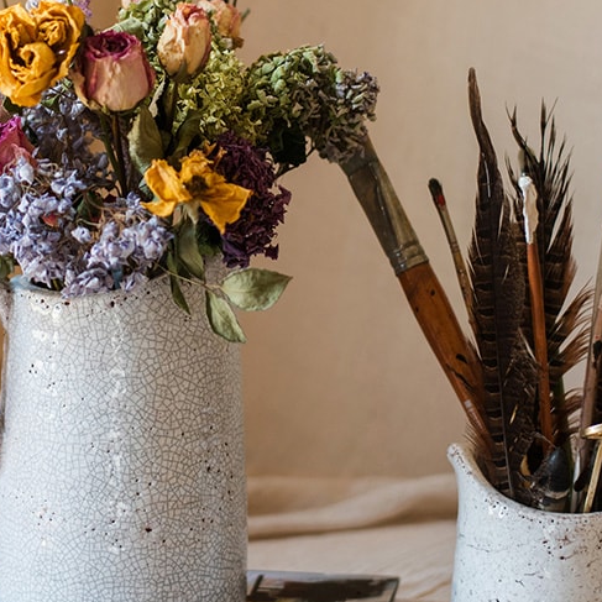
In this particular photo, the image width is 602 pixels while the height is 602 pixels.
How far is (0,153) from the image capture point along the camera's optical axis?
0.81 m

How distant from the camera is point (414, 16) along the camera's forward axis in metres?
1.47

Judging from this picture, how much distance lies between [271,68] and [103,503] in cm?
29

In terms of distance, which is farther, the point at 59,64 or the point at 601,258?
the point at 601,258

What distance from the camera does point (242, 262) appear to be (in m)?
0.86

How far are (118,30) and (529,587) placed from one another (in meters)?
0.42

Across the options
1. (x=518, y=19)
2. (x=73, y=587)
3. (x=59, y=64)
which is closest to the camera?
(x=59, y=64)

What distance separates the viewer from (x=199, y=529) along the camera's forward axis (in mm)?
896

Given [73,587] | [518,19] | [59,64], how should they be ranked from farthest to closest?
[518,19] > [73,587] > [59,64]

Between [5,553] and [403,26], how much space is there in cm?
78

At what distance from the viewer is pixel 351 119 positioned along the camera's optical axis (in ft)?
2.89

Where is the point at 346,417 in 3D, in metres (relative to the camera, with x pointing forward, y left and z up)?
(1.54, -0.05, -0.13)

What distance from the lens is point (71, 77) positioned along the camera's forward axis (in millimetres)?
762

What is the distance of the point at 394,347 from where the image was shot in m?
1.53

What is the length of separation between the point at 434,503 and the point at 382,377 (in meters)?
0.19

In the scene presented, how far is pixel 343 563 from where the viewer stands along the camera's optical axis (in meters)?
1.27

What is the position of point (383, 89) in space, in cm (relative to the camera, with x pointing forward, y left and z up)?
(149, -9, 22)

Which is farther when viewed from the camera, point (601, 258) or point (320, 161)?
point (320, 161)

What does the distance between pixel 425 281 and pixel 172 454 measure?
201 mm

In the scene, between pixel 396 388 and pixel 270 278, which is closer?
pixel 270 278

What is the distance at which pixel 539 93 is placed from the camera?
145cm

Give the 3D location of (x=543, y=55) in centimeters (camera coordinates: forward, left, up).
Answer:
(144, -25, 25)

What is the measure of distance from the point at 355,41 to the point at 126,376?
0.72 meters
